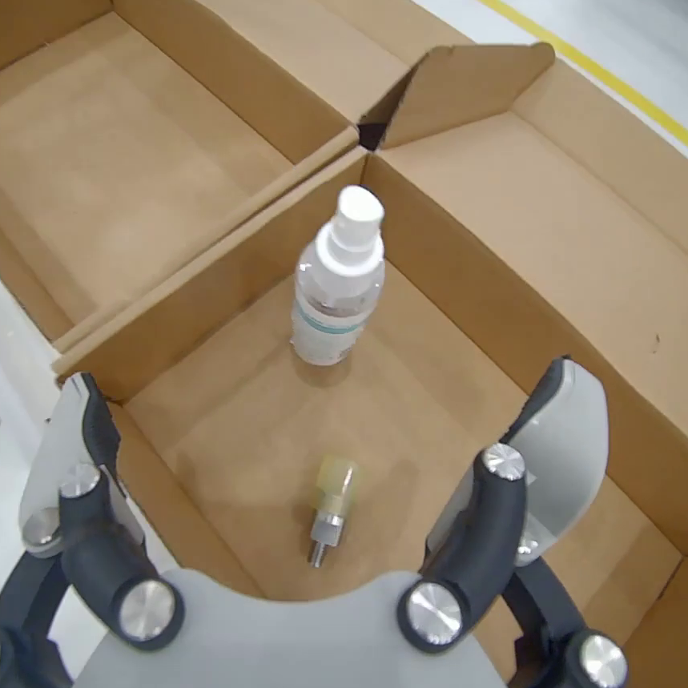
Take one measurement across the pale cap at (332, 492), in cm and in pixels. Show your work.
Physical size ≈ 3.1 cm
Edge pixels: (327, 512), (342, 458)
Size in the image = √((342 - 327)² + (512 - 458)²) = 56 px
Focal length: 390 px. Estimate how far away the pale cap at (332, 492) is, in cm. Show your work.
Depth = focal length × physical size / size in the image = 390 × 3.1 / 56 = 21.6 cm
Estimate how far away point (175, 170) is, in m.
0.29
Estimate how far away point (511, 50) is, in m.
0.26
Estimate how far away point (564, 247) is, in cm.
23.3
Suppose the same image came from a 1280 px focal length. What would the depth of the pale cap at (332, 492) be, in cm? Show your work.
Depth = focal length × physical size / size in the image = 1280 × 3.1 / 56 = 70.9 cm
